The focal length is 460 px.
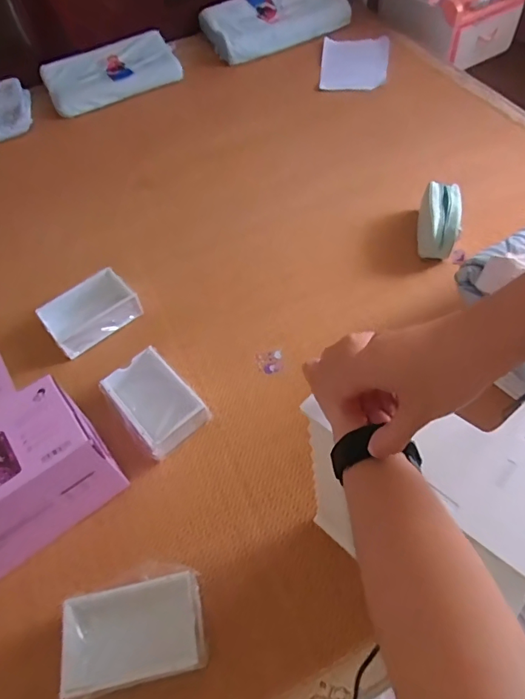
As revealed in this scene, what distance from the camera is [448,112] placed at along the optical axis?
4.306ft

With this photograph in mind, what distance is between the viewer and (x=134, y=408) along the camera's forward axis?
0.839m

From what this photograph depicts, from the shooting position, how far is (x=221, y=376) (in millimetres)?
933

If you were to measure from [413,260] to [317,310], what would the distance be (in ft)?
0.856

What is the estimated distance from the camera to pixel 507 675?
7.71 inches

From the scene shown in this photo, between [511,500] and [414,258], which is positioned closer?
[511,500]

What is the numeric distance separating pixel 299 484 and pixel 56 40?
1735 mm

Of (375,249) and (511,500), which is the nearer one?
(511,500)

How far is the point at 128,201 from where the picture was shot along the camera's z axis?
3.826 feet

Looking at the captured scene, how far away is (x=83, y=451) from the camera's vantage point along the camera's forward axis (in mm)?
659

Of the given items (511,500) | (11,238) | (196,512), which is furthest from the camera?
(11,238)

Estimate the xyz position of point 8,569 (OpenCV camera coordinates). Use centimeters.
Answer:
(-40.7, 35.3, 74.1)

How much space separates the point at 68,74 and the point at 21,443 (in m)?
1.418

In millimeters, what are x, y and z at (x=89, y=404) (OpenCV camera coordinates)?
(-349, 112, 932)

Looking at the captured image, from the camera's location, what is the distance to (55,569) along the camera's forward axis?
0.755m

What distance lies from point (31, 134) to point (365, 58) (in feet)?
3.478

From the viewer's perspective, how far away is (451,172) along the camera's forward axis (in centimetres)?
123.4

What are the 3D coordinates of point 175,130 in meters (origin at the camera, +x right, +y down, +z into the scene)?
(-0.257, -0.648, 1.366)

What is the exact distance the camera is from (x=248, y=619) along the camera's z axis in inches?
27.05

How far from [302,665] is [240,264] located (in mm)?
769

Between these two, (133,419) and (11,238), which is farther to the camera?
(11,238)

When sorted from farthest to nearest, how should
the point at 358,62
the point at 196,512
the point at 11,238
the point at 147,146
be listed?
the point at 358,62, the point at 147,146, the point at 11,238, the point at 196,512

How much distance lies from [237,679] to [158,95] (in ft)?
5.137
